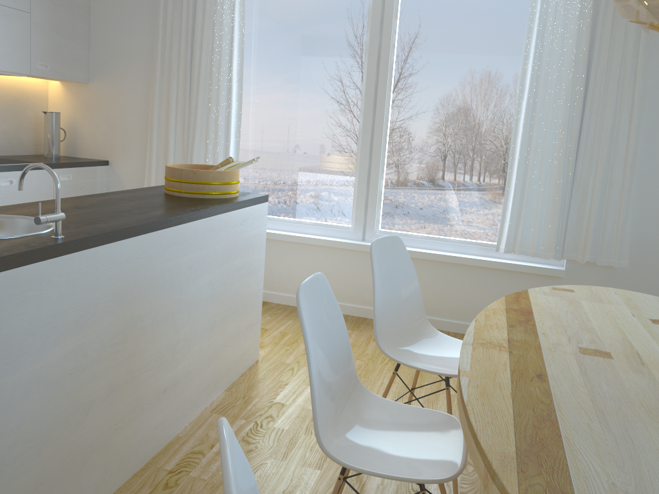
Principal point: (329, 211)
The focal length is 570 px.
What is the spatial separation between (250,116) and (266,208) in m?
1.40

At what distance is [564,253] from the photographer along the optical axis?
3.62m

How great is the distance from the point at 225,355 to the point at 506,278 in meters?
2.00

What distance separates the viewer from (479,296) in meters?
3.89

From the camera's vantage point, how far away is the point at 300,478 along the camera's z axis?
2.17 meters

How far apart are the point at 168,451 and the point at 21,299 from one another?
3.56 feet

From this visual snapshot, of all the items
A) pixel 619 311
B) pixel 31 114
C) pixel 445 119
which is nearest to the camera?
pixel 619 311

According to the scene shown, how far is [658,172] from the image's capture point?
138 inches

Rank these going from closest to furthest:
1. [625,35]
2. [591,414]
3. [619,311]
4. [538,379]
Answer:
[591,414]
[538,379]
[619,311]
[625,35]

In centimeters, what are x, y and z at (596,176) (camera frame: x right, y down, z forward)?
(165, -21, 353)

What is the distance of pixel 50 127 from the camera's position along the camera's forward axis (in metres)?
4.43

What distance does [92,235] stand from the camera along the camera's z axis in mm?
1753

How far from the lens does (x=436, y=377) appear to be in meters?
3.19

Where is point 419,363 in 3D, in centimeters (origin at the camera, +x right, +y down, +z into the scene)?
(35, 59, 221)

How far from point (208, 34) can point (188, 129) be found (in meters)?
0.71

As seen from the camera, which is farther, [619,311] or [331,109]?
[331,109]

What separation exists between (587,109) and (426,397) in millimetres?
1998

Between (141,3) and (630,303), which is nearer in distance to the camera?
(630,303)

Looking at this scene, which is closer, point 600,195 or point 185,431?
point 185,431

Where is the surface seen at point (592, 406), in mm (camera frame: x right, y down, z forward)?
(621, 461, 1345)

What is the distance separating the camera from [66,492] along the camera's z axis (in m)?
1.77

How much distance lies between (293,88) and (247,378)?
2.15 metres

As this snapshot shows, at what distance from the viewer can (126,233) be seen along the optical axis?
192 cm
